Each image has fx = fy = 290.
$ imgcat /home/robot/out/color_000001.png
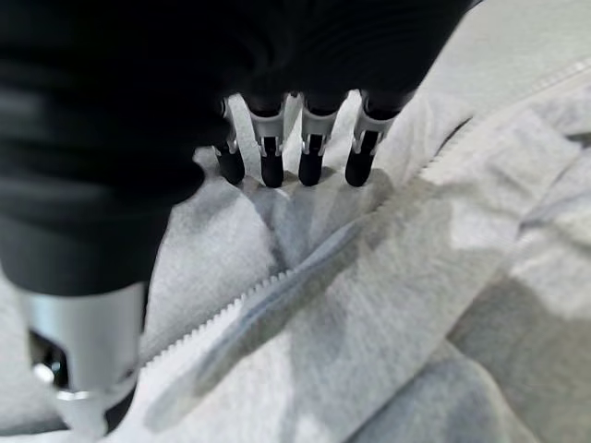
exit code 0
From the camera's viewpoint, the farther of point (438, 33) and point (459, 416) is point (459, 416).
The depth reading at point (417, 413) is 9.6 cm.
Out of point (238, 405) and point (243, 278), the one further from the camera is point (243, 278).
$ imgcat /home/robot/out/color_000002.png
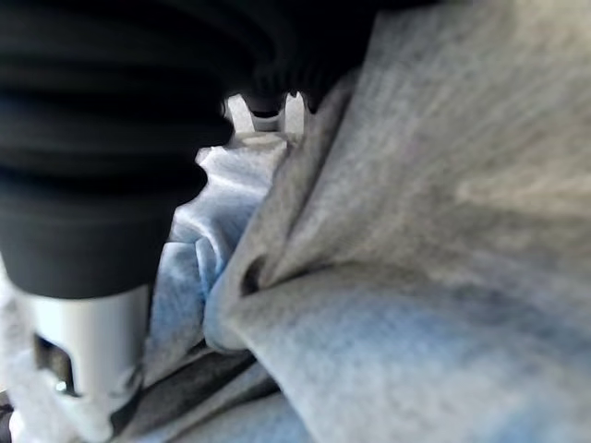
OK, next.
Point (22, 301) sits 6.2 cm from the camera.
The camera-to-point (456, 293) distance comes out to 5.8 cm.
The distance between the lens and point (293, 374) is 6.3 cm.
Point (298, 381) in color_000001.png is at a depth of 10.8 cm.
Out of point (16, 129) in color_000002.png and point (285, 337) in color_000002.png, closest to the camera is point (16, 129) in color_000002.png.
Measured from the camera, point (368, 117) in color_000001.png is 12.3 cm away.
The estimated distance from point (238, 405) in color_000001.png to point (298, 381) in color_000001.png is 2.4 cm.
